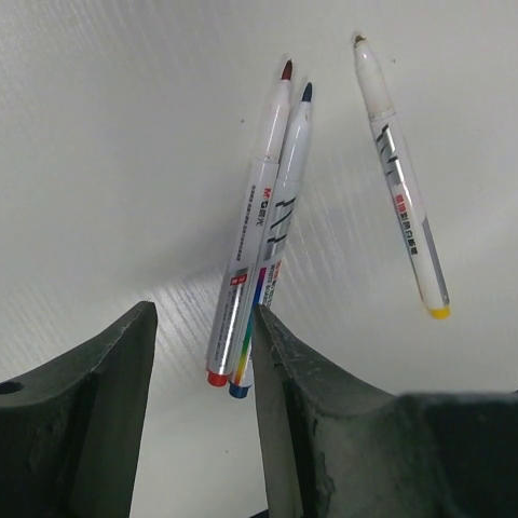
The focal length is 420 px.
Input: I need the width of the white pen @ <390, 142>.
Output: 1.0cm.
Input: Estimate the distance that separates the red cap @ <217, 380> and the white pen @ <390, 142>.
Output: 12.4cm.
Input: The blue cap @ <239, 393> to the yellow cap @ <438, 313>, how far?
Output: 10.2cm.
